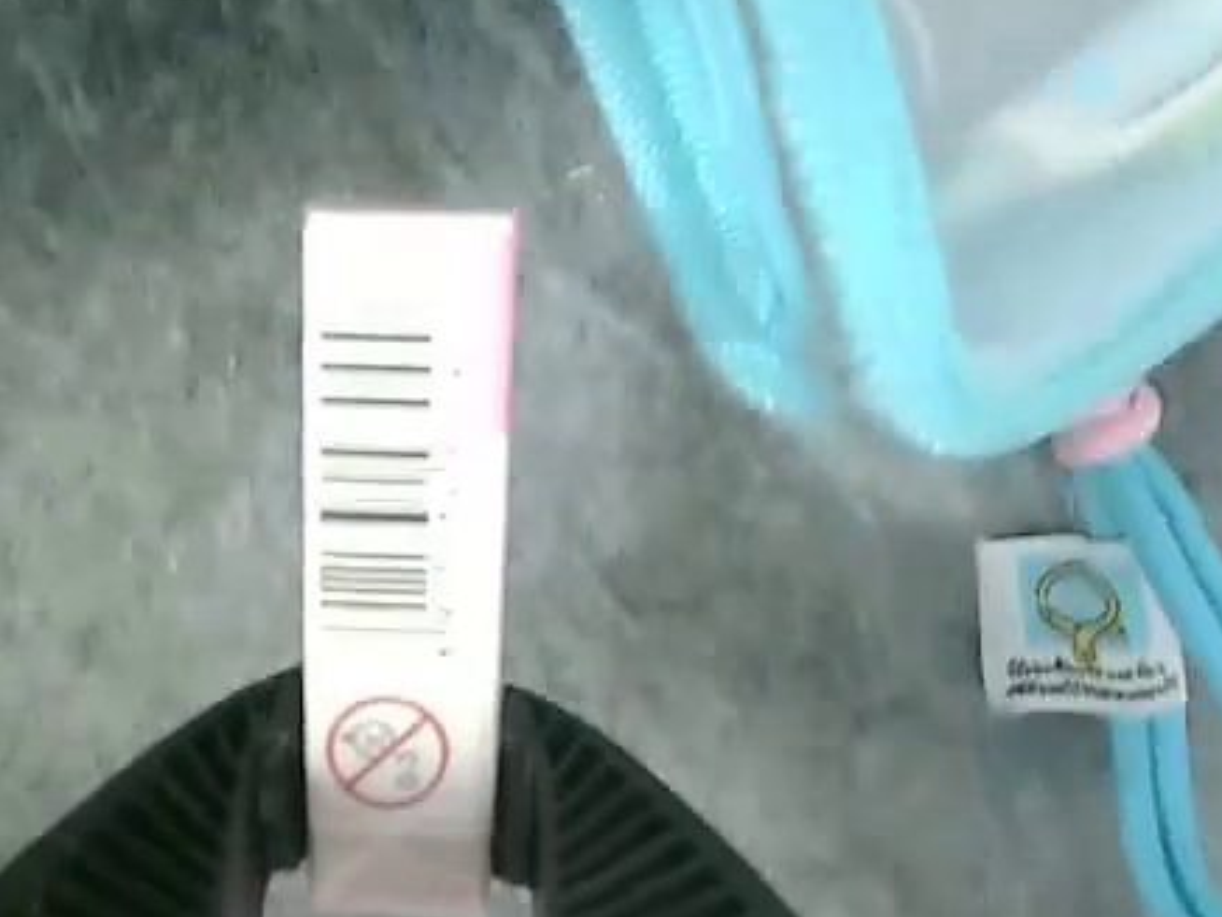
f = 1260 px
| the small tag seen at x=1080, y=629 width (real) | 31 mm |
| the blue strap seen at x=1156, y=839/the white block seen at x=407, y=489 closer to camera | The white block |
